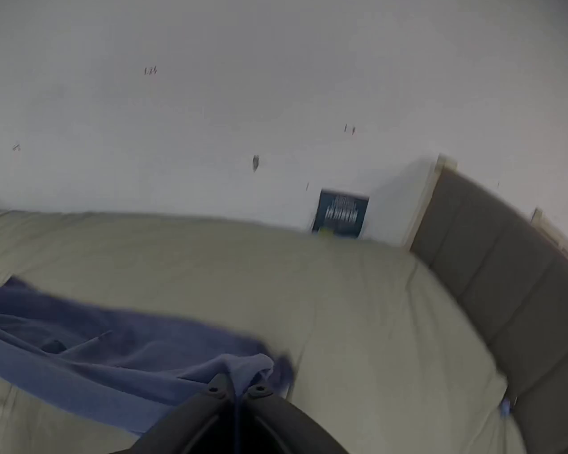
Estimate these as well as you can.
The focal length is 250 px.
- the spot at pixel (95, 332) depth from viewpoint (centimetres): 31.4
- closer: the spot at pixel (269, 351) or the spot at pixel (88, 444): spot at pixel (88, 444)
- measured depth of the spot at pixel (454, 165) (centimetres): 74.4
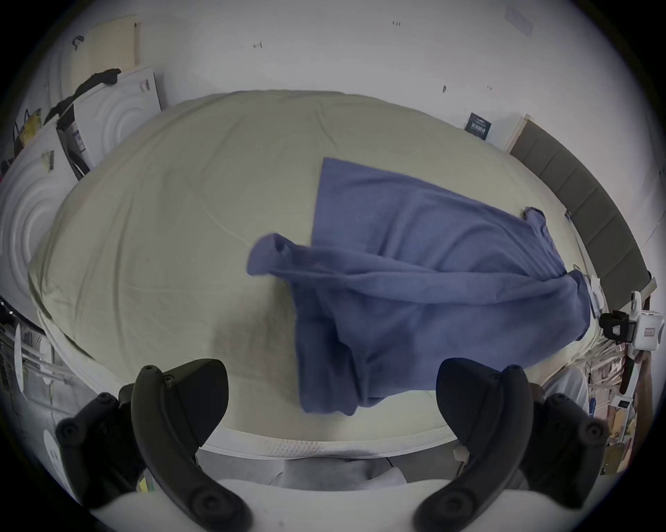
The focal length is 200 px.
- the spot at pixel (339, 432) depth from viewpoint (centimetres): 11.7
- closer: the spot at pixel (217, 313) or the spot at pixel (270, 252): spot at pixel (217, 313)
- measured depth of the spot at pixel (189, 292) (centimetres): 15.3
